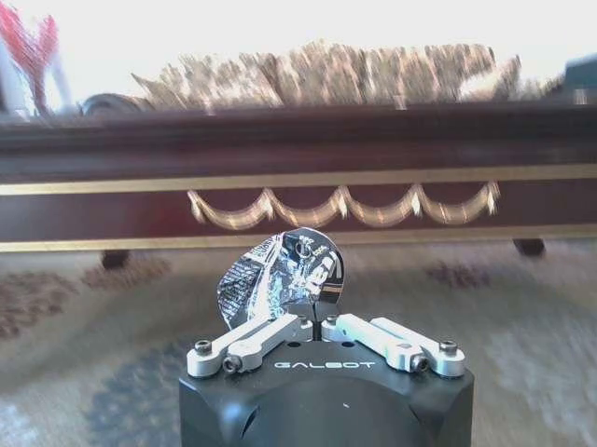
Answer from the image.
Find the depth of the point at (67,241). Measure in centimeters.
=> ~57cm
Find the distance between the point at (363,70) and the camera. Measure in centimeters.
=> ~217cm
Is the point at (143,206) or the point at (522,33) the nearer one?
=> the point at (143,206)
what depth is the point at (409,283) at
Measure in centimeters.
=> ~113cm
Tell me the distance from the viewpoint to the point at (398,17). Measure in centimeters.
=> ~234cm
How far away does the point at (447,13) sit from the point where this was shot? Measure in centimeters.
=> ~233cm
